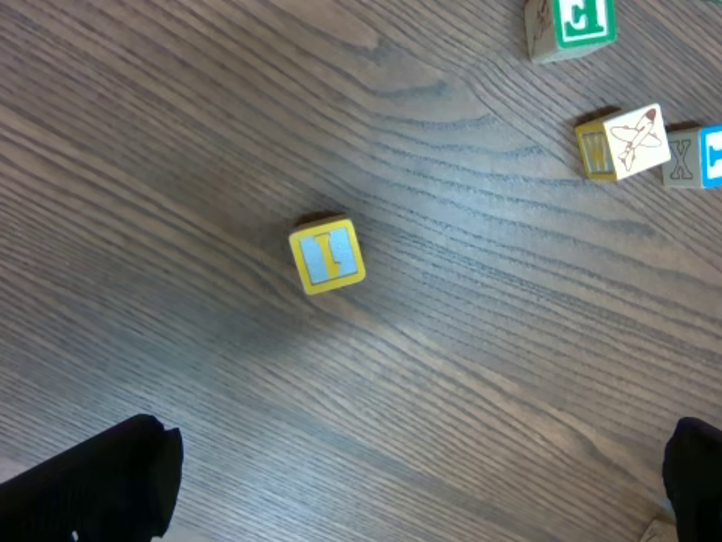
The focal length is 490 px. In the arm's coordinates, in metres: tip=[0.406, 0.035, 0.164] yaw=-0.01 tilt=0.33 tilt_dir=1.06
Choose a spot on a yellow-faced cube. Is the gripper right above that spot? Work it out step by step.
Yellow-faced cube: at (324, 246)
Spot straight below the gripper: (352, 283)
Error right in the image ≈ -0.014 m
Error up in the image ≈ 0.023 m
Image right, in the arm's axes = (cos(yaw), sin(yaw)) = (cos(-0.01), sin(-0.01)) = (1.000, -0.010)
Image up, in the arm's axes = (-sin(yaw), cos(yaw)) = (0.010, 1.000)
Move = error right × image right + error up × image up = -0.014 × (1.000, -0.010) + 0.023 × (0.010, 1.000) = (-0.014, 0.023) m
New position = tip + move = (0.406, 0.035) + (-0.014, 0.023) = (0.392, 0.058) m
Length of the move = √((-0.014)² + 0.023²) = 0.027 m
Lined up (within 0.02 m)? 0.027 ≥ 0.02, so no
